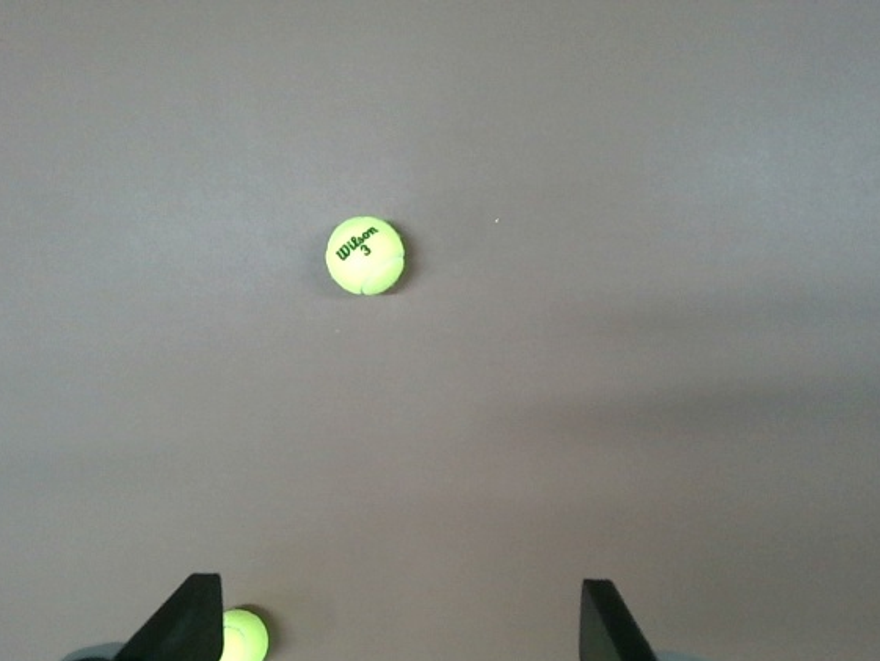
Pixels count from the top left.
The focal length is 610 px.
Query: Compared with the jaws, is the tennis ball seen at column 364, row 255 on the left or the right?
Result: left
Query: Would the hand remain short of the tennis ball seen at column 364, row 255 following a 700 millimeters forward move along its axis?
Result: no
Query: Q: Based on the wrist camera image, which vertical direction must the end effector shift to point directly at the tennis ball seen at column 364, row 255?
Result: up
